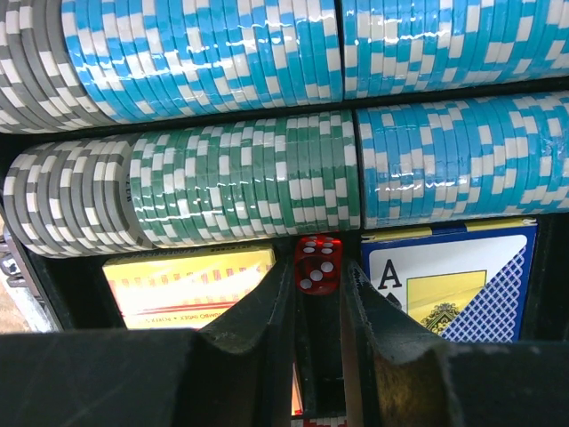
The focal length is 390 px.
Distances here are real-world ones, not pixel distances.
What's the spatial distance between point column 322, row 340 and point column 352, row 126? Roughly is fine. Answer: I get 0.10 meters.
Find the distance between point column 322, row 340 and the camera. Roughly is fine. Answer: It's roughly 0.17 meters from the lens.
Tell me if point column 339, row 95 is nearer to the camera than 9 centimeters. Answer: No
